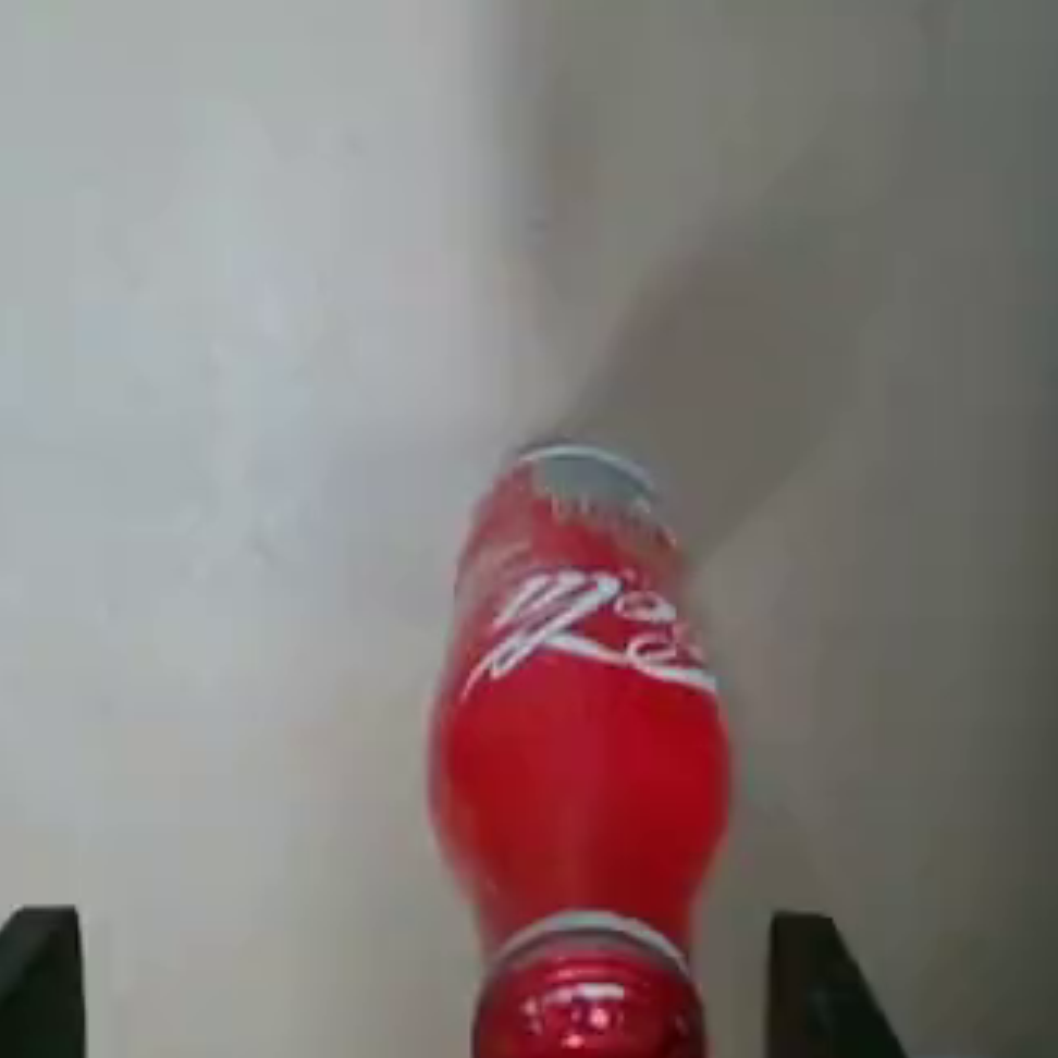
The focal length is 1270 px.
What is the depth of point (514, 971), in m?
0.157
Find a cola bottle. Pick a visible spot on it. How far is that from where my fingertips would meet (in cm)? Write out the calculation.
Where the fingertips would meet: pixel (431, 942), depth ≈ 15.6 cm
Cola bottle: pixel (573, 713), depth ≈ 19.8 cm
Forward = object depth - fingertip depth = 19.8 - 15.6 = 4.2 cm
Right of the fingertips ≈ 2.0 cm
Down from the fingertips ≈ -2.2 cm
Straight-line distance = √(forward² + right² + down²) = √(4.2² + 2.0² + (-2.2)²) = 5.1 cm
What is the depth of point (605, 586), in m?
0.225
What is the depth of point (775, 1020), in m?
0.134
